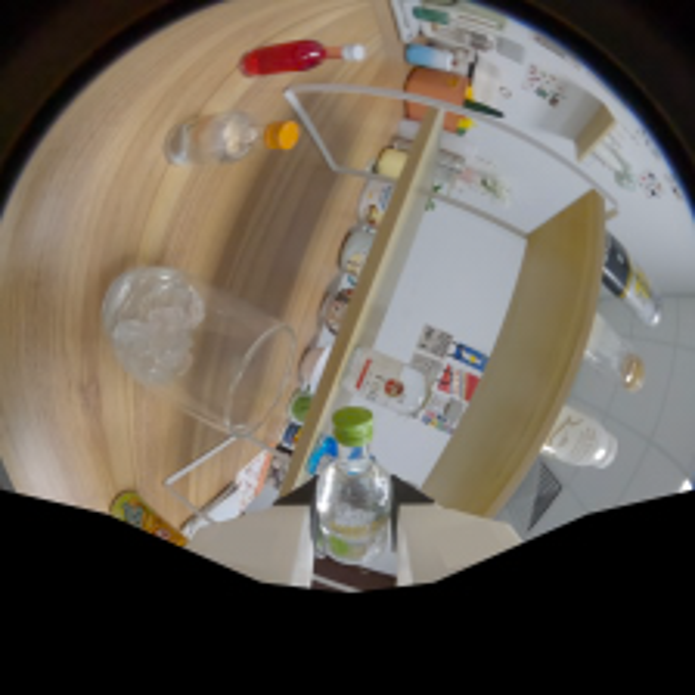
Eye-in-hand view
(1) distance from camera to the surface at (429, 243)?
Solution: 186.3 cm.
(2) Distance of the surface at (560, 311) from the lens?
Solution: 18.5 cm.
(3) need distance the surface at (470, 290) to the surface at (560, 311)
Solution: 185.4 cm.
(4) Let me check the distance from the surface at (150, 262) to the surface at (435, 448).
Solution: 223.7 cm.
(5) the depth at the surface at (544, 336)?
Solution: 20.5 cm.
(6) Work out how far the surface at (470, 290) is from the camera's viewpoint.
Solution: 184.4 cm.
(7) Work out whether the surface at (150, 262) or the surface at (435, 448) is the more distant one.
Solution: The surface at (435, 448).
